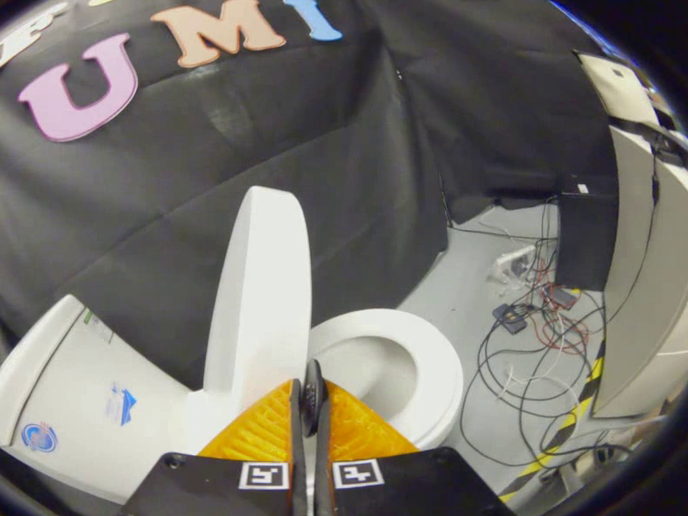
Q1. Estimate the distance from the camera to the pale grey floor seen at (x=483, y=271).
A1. 35.2 in.

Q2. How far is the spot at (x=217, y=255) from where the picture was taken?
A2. 25.0 in.

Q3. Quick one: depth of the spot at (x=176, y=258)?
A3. 22.6 in.

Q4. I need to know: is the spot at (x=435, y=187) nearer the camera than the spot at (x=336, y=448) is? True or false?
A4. False.

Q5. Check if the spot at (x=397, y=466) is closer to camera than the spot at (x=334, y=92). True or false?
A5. True.

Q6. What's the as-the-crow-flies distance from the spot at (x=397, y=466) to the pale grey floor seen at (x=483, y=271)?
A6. 37.4 in.

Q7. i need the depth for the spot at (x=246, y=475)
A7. 2.1 in.

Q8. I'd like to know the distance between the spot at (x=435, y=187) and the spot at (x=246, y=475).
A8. 46.2 in.

